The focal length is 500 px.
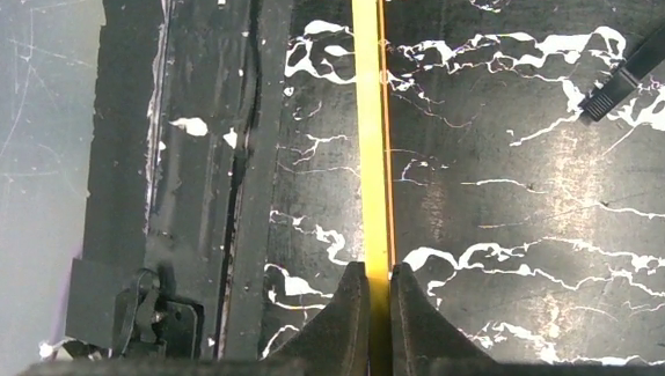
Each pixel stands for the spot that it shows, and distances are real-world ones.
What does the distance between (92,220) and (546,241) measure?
0.335 metres

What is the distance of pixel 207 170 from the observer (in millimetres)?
379

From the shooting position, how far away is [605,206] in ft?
0.952

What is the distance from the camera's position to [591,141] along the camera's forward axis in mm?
292

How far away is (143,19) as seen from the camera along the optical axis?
387 millimetres

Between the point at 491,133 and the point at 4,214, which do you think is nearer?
the point at 491,133

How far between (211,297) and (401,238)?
152 mm

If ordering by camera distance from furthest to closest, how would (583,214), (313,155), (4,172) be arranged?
(4,172) → (313,155) → (583,214)

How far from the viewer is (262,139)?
0.365m

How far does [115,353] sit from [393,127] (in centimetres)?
27.4

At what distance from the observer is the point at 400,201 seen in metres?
0.331

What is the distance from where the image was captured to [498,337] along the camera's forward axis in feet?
1.025

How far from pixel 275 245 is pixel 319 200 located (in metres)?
0.046

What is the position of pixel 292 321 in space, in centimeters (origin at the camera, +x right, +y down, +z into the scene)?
(-2.7, 9.5, 35.8)

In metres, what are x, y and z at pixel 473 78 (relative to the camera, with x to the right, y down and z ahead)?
(0.090, -0.070, 0.314)

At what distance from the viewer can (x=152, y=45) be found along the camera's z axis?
0.385 metres

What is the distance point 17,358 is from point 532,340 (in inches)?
16.07

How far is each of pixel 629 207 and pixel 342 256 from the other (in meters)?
0.186

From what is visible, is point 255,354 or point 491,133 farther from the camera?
point 255,354

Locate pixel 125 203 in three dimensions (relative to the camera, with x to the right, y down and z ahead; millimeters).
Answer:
(-154, 12, 397)

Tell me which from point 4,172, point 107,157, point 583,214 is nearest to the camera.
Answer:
point 583,214

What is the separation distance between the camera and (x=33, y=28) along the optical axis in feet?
1.376

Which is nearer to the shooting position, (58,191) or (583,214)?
(583,214)
